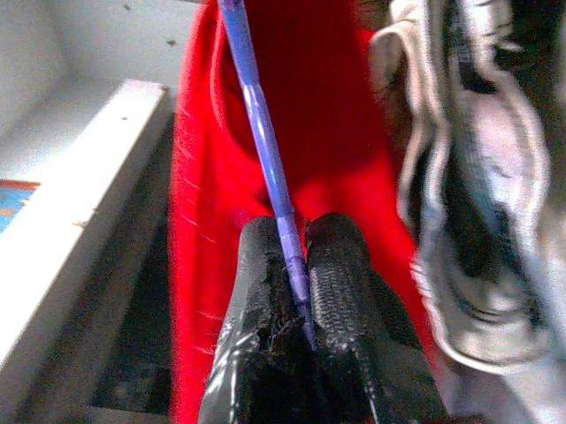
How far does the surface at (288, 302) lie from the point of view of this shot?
~6.7cm
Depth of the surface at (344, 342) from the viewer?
~5.8cm
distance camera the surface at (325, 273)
~6.9cm
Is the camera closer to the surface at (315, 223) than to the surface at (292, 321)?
no
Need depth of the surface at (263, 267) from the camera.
~7.1cm
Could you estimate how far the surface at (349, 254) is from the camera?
~7.2cm
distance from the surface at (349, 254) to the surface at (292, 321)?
~1.8cm
